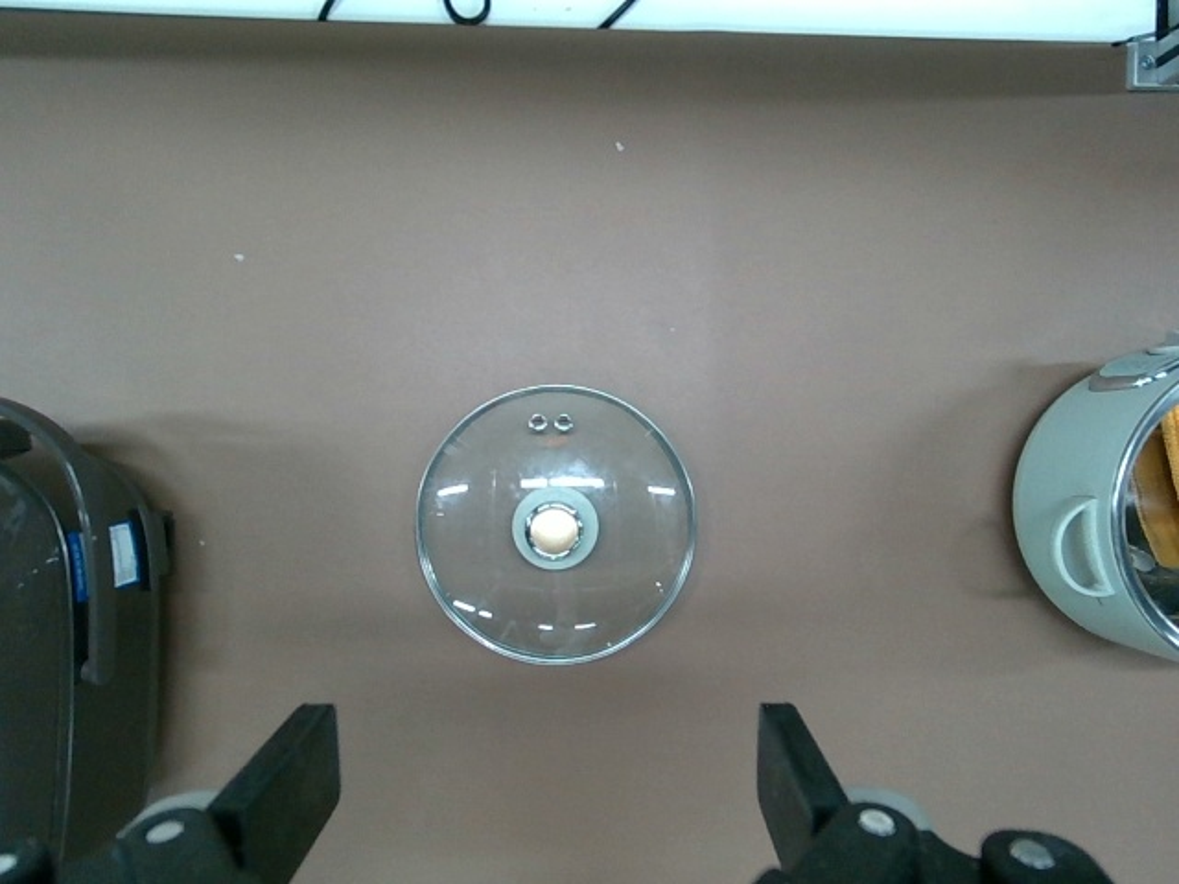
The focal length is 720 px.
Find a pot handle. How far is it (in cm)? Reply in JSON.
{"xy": [1074, 529], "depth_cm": 52.7}
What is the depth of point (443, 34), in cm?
61.0
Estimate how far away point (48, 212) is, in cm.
59.9
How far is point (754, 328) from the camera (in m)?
0.622
